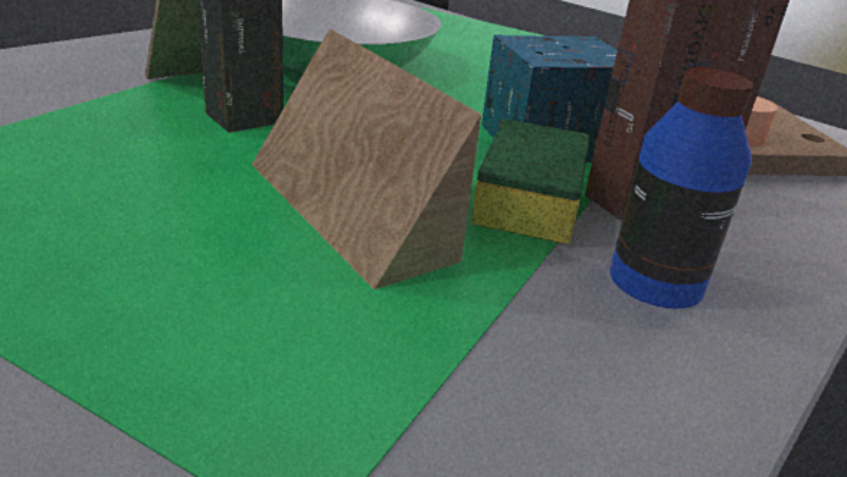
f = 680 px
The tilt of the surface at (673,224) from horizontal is 90°.
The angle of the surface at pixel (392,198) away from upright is 33°.
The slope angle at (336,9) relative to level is 56°.
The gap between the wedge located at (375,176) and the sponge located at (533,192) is 2.8 centimeters.
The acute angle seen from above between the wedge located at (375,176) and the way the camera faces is 37°.
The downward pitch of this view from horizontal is 31°.
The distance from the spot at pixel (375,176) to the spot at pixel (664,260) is 15.2 centimeters.
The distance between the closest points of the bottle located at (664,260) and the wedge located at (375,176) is 8.1 centimeters.
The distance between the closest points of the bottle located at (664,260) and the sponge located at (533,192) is 2.6 centimeters.
